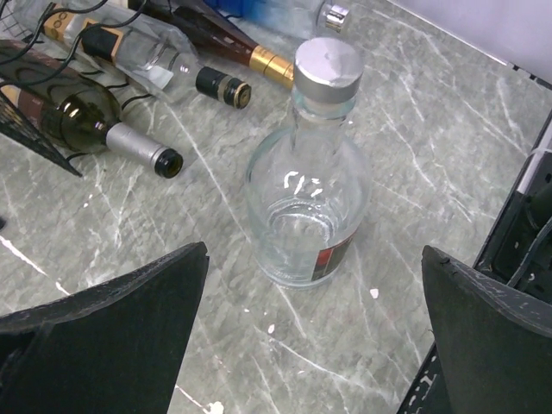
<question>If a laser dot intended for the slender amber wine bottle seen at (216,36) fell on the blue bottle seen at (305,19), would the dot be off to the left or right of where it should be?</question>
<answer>right</answer>
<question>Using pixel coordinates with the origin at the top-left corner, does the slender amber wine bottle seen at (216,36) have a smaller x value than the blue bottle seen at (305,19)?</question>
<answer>yes</answer>
